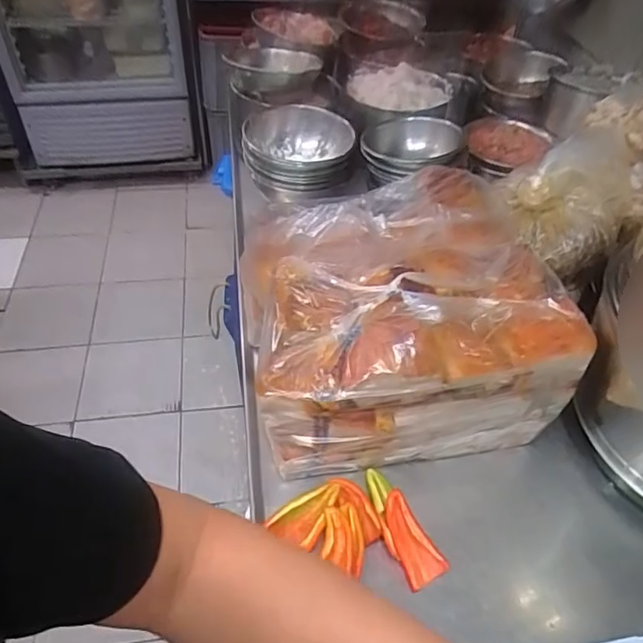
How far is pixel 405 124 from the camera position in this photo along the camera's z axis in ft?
2.927

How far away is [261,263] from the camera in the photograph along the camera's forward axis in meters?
0.617

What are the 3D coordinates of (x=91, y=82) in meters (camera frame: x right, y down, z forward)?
(-0.953, -0.992, 2.266)

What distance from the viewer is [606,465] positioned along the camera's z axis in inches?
24.21

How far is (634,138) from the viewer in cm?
73.4

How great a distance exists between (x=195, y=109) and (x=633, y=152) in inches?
93.71

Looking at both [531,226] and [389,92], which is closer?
[531,226]

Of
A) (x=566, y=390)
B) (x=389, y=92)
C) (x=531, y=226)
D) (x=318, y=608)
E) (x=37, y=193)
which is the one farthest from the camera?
(x=37, y=193)

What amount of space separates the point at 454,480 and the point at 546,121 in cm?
66.0

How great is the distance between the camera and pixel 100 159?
2.474 m

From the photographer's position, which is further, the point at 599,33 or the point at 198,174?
the point at 198,174

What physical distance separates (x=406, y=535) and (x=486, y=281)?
26.2 centimetres

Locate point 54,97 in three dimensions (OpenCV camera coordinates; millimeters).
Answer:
(-1139, -953, 2329)

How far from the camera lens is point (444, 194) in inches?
26.27

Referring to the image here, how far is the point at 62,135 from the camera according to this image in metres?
2.400

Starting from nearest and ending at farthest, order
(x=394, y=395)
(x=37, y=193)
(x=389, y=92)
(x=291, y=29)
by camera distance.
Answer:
(x=394, y=395) < (x=389, y=92) < (x=291, y=29) < (x=37, y=193)

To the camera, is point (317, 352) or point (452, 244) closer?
point (317, 352)

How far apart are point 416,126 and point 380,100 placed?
16.1 centimetres

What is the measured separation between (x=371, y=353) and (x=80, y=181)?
2403 millimetres

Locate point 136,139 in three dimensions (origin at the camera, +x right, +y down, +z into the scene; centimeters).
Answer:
(-85.0, -83.6, 251.5)

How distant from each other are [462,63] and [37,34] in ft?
6.218

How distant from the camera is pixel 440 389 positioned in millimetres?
492

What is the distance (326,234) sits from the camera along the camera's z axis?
1.830 feet
